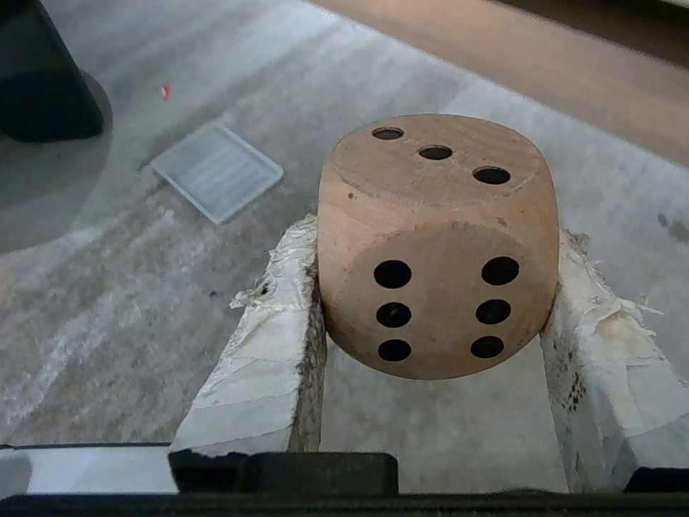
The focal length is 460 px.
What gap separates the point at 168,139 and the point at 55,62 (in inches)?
9.89

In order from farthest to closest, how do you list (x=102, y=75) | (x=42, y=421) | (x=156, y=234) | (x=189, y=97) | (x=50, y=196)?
1. (x=102, y=75)
2. (x=189, y=97)
3. (x=50, y=196)
4. (x=156, y=234)
5. (x=42, y=421)

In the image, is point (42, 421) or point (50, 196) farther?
point (50, 196)

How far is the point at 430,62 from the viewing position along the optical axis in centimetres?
116.6

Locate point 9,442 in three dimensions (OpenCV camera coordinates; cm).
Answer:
(-49.3, 27.3, 72.9)

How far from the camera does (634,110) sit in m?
0.966

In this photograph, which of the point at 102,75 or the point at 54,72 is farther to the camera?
the point at 102,75

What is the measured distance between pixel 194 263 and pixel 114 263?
16.4 centimetres

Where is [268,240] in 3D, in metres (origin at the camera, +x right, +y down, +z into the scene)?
(-0.140, -0.033, 0.885)

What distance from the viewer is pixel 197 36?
4.559 feet

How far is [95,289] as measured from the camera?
3.002 feet

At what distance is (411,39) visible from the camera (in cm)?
123.9

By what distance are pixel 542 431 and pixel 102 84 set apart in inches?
53.71

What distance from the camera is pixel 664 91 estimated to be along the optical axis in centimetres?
98.6

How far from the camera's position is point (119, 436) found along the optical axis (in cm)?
71.2

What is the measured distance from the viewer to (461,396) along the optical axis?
2.250ft

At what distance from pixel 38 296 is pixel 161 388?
348 millimetres

